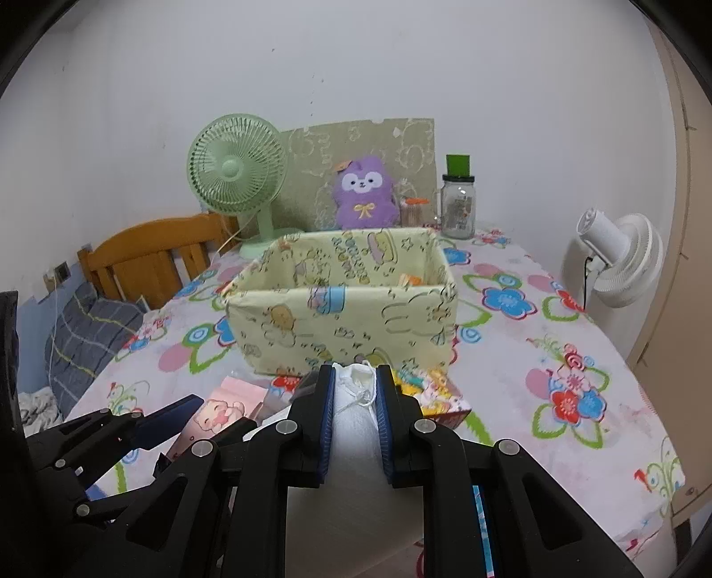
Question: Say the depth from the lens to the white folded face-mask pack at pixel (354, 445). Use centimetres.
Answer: 8.9 cm

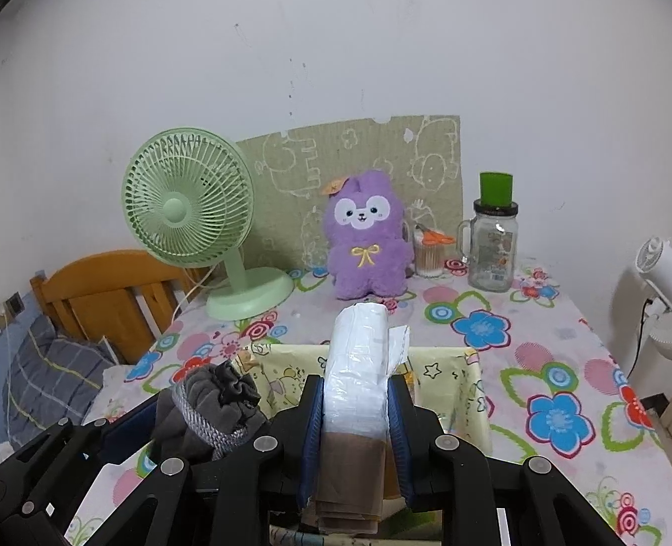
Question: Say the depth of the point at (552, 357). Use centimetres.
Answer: 29.3 cm

